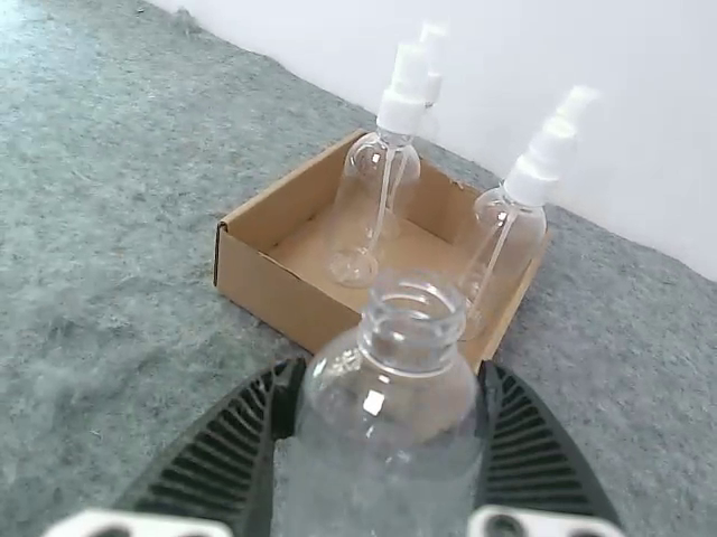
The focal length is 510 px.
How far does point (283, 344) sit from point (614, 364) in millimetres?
212

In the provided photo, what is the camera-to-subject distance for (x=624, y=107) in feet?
1.259

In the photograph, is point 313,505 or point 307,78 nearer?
point 313,505

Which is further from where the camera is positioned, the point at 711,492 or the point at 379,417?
the point at 711,492

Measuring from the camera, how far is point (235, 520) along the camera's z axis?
80mm

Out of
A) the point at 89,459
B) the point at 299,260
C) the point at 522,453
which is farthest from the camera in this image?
the point at 299,260

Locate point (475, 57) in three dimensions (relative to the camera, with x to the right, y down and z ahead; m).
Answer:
(0.097, -0.168, 0.409)

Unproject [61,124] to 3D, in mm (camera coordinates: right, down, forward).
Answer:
(-213, -102, 369)

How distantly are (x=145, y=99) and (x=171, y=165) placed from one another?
0.091m

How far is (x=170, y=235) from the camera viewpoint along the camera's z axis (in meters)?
0.316

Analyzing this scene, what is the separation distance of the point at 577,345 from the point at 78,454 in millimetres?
287

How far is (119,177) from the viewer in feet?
1.125

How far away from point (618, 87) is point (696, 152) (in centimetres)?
7.5

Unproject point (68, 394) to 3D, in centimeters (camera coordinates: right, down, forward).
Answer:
(-13.3, 6.0, 23.8)

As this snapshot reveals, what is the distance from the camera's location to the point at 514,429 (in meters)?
0.101

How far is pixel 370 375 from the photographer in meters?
0.110

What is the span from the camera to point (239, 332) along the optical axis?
27.5 cm

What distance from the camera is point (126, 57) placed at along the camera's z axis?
1.475 ft

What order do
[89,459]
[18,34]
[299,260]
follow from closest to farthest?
1. [89,459]
2. [299,260]
3. [18,34]

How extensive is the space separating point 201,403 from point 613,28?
36.5 cm

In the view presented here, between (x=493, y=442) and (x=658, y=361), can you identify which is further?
(x=658, y=361)

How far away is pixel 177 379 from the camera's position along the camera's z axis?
0.826 ft

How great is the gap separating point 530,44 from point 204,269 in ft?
0.960
